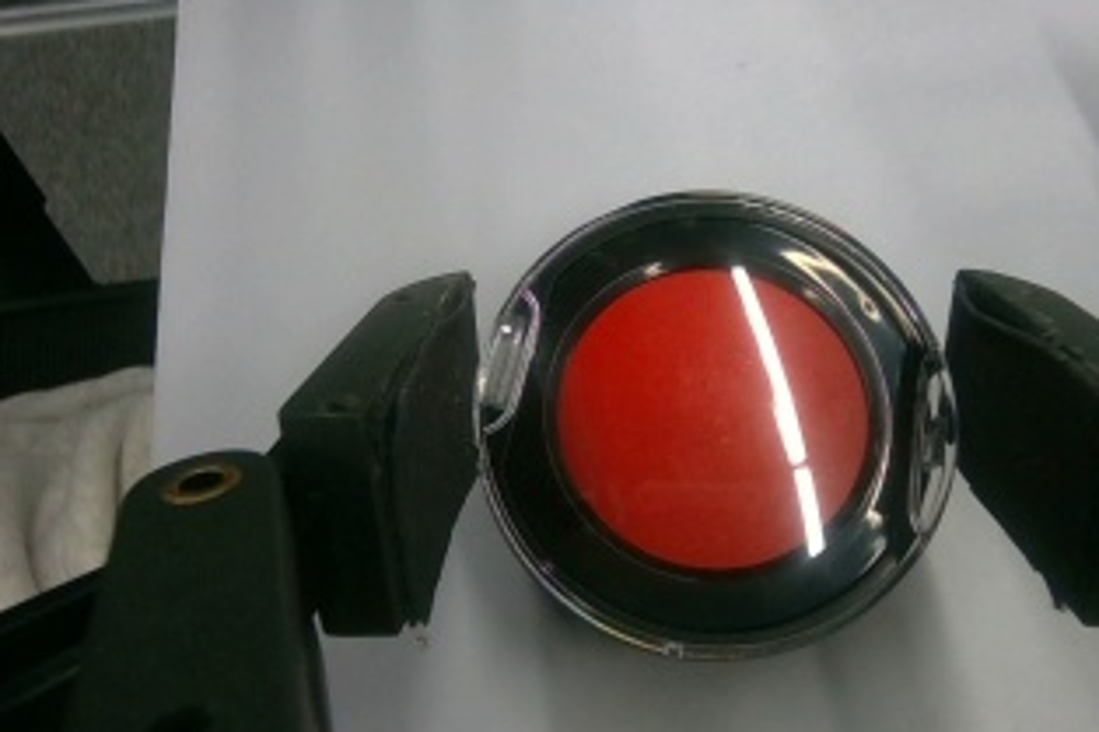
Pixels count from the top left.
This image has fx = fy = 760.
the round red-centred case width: 5.6 centimeters
